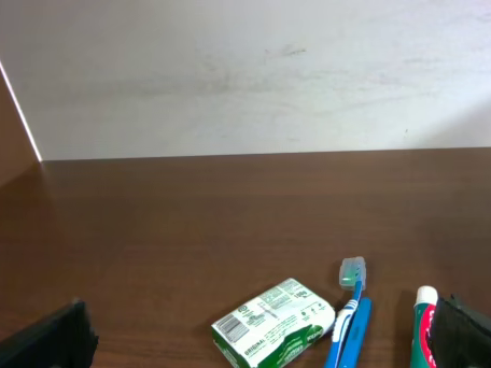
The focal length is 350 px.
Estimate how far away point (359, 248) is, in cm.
38.5
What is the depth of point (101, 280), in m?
0.374
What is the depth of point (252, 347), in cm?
24.6
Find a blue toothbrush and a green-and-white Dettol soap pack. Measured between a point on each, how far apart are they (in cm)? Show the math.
Blue toothbrush: pixel (353, 268), depth ≈ 33.4 cm
Green-and-white Dettol soap pack: pixel (269, 329), depth ≈ 25.7 cm
Gap in the image plane ≈ 8.6 cm
Depth gap = 33.4 − 25.7 = 7.7 cm
Straight-line distance = √(gap in the image plane² + depth gap²) = √(8.6² + 7.7²) = 11.5 cm
